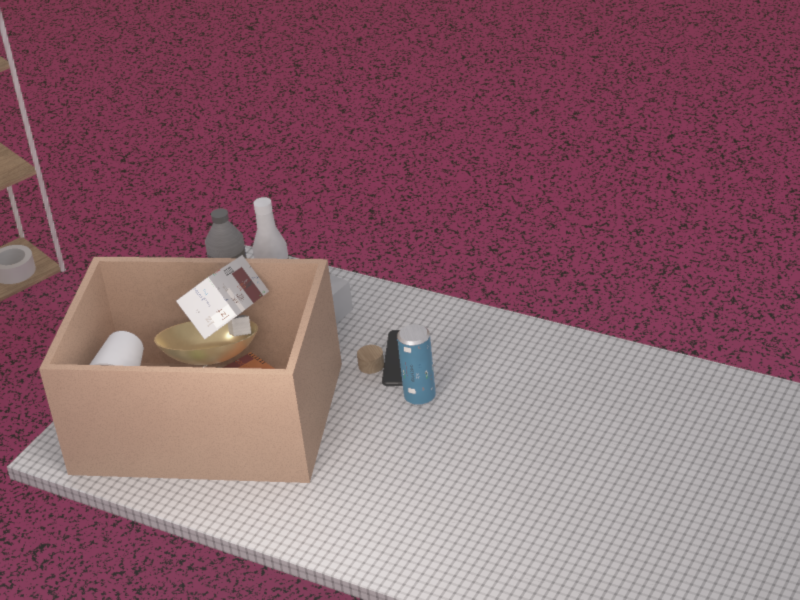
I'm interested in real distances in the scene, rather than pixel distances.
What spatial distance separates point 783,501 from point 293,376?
0.761m

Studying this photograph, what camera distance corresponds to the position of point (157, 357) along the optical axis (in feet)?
9.870

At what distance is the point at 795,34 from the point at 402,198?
140.7 centimetres

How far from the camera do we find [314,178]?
4822 mm

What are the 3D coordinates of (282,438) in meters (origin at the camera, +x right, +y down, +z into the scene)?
(-0.182, 0.215, 2.688)

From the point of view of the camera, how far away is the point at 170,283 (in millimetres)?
2906

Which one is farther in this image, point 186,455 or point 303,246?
point 303,246

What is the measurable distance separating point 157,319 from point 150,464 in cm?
30.0

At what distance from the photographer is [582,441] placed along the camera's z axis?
2.760 metres

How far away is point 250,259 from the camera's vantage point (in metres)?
2.863

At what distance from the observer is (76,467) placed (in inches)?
109.86

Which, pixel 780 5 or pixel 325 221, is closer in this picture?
pixel 325 221

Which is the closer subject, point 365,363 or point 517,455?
point 517,455

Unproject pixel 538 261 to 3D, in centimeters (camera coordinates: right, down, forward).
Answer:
(35.2, -9.8, 440.9)

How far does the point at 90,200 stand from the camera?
4833 millimetres

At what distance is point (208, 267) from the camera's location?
2.874 m

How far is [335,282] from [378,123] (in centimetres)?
203.0
